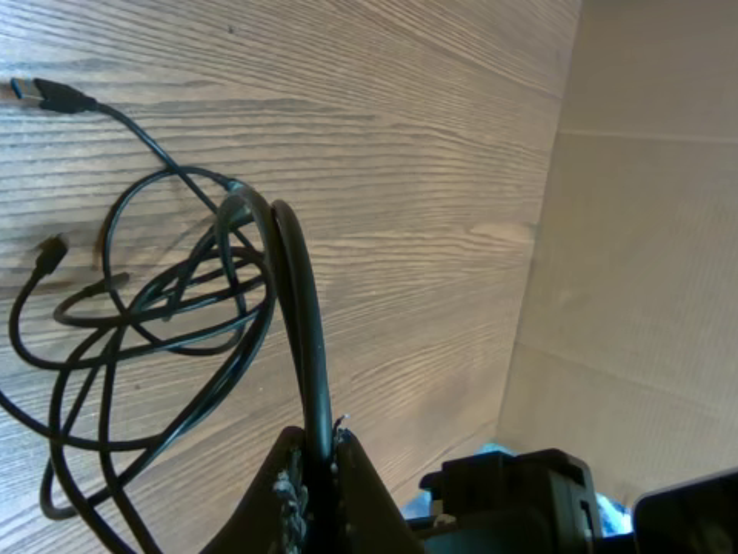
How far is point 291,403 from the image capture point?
0.50 meters

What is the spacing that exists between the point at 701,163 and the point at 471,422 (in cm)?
53.6

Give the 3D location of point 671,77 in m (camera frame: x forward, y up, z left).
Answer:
(0.784, 0.299, -0.451)

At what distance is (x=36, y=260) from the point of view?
0.930ft

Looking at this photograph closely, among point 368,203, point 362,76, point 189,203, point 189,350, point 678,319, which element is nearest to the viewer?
point 189,203

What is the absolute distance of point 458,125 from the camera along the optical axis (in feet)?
2.05

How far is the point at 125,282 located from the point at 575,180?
77.3 centimetres

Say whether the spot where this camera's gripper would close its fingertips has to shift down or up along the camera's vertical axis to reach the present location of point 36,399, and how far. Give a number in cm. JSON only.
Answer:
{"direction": "down", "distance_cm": 4.5}

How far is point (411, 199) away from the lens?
0.58 m

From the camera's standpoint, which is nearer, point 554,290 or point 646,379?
point 646,379

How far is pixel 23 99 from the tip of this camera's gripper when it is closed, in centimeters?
28.0

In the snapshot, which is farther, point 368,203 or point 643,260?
point 643,260

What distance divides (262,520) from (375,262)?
500 mm

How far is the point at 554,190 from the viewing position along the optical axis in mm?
902

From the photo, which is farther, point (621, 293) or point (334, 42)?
point (621, 293)

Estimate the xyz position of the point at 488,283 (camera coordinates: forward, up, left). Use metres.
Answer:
(0.807, -0.011, -0.186)

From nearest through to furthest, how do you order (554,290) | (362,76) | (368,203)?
(362,76)
(368,203)
(554,290)

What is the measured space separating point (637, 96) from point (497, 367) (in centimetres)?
49.5

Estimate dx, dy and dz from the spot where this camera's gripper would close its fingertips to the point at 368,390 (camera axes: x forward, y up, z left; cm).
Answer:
(51.0, -10.2, -0.7)

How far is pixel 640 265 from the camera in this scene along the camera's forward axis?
2.750ft

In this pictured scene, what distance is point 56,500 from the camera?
328 mm

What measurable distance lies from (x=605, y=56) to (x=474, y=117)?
33.9 cm

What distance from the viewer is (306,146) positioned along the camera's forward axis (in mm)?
435

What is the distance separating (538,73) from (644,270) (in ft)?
1.16

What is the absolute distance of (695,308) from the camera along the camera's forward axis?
2.626 feet

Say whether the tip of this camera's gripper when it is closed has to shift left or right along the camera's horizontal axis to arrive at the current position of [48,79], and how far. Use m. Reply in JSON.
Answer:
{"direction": "left", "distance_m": 0.173}

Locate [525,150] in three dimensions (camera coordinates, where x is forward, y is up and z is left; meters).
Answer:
(0.797, 0.197, -0.240)
